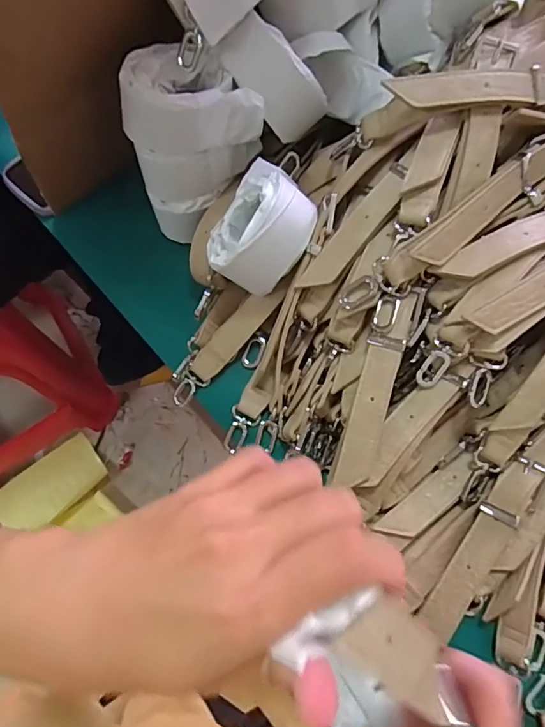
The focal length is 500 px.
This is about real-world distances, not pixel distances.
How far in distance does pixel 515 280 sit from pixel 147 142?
0.988 ft

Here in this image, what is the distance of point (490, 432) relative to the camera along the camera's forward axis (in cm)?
36.0

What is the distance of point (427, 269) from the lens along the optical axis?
356mm

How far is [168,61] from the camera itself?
1.276 ft

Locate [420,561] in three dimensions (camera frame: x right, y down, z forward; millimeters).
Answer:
(109, 146, 369)

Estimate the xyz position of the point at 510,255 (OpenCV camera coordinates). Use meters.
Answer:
(0.166, -0.075, 0.347)

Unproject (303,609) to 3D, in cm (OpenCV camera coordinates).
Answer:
(0.9, 7.5, 15.3)

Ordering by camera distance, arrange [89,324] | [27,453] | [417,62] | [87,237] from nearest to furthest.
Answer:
[417,62]
[87,237]
[27,453]
[89,324]

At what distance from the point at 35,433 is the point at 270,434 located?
81.2 centimetres

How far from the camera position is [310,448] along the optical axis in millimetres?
389

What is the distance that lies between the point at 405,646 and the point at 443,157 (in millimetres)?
316

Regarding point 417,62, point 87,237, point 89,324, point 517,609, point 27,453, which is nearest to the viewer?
point 517,609

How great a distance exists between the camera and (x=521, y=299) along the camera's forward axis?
1.128 ft

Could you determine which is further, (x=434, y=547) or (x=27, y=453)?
(x=27, y=453)

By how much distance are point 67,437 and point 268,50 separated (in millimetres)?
993

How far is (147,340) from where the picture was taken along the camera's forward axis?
1.654ft

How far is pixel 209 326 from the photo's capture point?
17.22 inches

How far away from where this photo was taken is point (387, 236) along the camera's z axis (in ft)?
1.218

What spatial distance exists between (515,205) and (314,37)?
0.717 feet

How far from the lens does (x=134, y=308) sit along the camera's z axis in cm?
50.3

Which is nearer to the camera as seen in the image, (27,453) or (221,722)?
(221,722)

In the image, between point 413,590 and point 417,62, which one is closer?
point 413,590

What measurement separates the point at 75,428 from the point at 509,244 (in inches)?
40.95
